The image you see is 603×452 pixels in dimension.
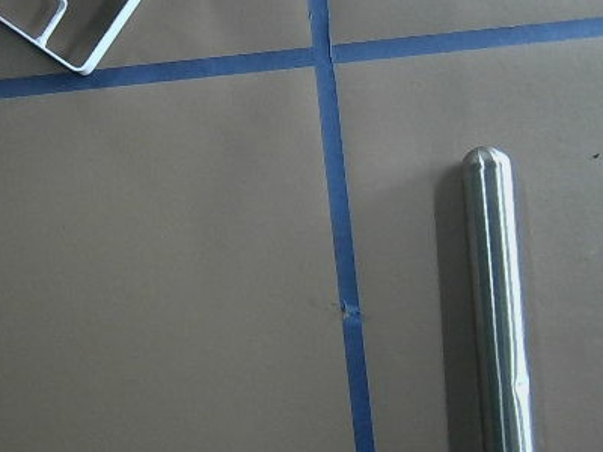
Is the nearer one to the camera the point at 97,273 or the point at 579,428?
the point at 97,273

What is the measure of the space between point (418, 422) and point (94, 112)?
0.23m

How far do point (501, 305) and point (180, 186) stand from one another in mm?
170

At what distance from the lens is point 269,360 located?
0.36 metres

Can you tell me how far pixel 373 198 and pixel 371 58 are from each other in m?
0.07

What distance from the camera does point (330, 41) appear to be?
1.177 feet

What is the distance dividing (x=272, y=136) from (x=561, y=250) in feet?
0.53

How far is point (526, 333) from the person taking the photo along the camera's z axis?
0.38m

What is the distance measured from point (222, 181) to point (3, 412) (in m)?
0.16

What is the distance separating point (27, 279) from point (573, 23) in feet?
1.02

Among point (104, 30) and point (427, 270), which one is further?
point (427, 270)

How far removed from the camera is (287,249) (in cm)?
36.2

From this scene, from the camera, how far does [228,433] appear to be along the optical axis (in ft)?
1.19

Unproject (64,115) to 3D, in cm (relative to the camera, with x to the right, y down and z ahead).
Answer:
(-12.1, -5.6, 34.7)

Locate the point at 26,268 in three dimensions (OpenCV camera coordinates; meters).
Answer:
(-0.140, 0.022, 0.349)

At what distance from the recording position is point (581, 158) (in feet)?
1.23

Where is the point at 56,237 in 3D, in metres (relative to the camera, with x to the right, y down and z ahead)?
(-0.125, 0.006, 0.350)

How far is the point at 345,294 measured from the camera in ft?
1.20

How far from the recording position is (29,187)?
1.140ft

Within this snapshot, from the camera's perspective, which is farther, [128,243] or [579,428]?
[579,428]

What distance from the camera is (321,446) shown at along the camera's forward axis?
36.9 centimetres
